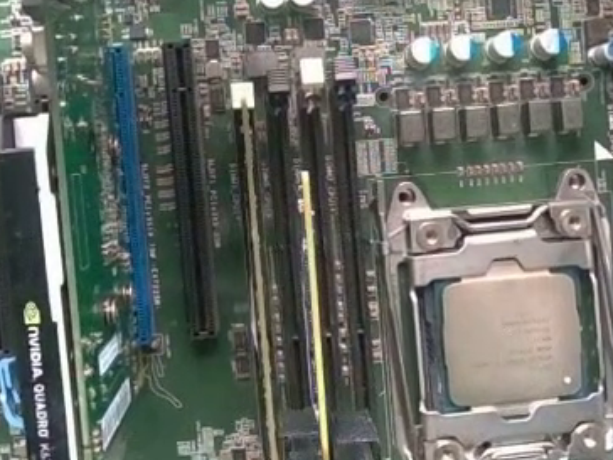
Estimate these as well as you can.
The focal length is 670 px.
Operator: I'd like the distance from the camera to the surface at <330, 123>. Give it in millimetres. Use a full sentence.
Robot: The surface at <330, 123> lies at roughly 206 mm from the camera.
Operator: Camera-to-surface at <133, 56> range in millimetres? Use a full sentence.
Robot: The surface at <133, 56> lies at roughly 204 mm from the camera.
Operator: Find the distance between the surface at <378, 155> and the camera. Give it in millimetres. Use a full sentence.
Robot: From the lens, the surface at <378, 155> is about 214 mm away.
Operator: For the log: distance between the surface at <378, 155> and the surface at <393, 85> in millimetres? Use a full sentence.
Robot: The 3D distance between the surface at <378, 155> and the surface at <393, 85> comes to 23 mm.
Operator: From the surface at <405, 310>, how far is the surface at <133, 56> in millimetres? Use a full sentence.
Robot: As the crow flies, the surface at <405, 310> to the surface at <133, 56> is 118 mm.
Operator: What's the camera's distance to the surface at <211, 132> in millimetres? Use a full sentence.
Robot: The camera is separated from the surface at <211, 132> by 208 mm.
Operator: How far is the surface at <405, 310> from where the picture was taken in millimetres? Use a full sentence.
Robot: From the lens, the surface at <405, 310> is about 216 mm away.
